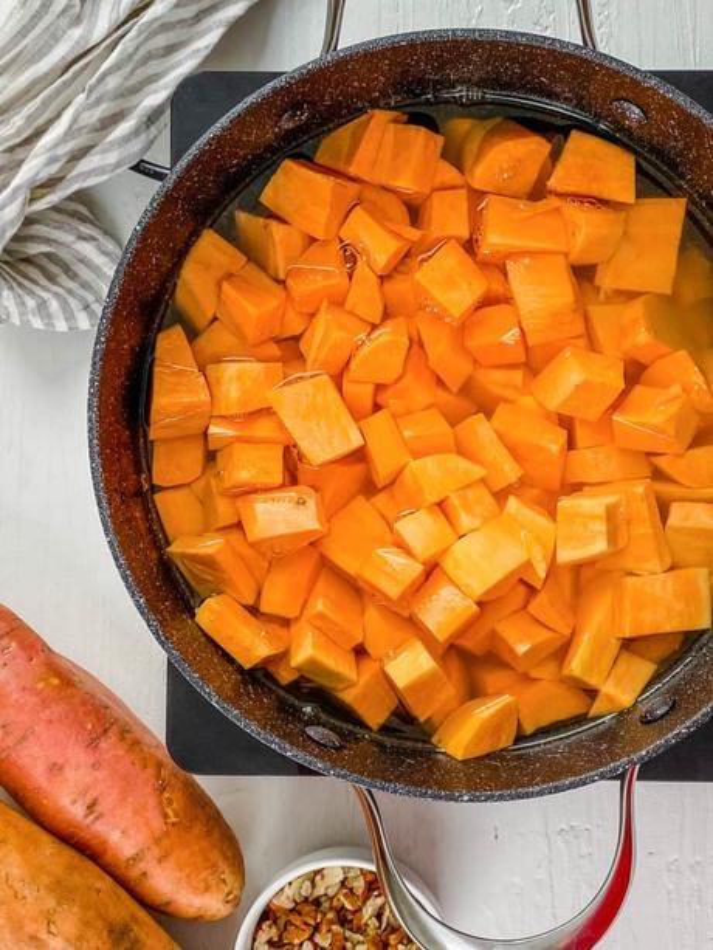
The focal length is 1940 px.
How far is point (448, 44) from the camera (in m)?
0.70
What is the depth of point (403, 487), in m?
0.72
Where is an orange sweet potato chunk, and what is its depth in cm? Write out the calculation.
Pixel: (177, 389)
Endpoints: (172, 327), (180, 436)
Size in the image = sqrt((180 - 172)^2 + (436 - 327)^2) = 109 px
Actual size: about 4.1 cm
Distance = focal length * actual size / size in the image = 1940 * 4.1 / 109 = 73.0 cm
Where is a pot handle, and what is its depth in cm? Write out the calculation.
Pixel: (541, 941)
Endpoints: (386, 891), (628, 888)
Size in the image = sqrt((628 - 386)^2 + (891 - 888)^2) = 242 px
Actual size: about 8.9 cm
Distance = focal length * actual size / size in the image = 1940 * 8.9 / 242 = 71.3 cm
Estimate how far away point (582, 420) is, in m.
0.72
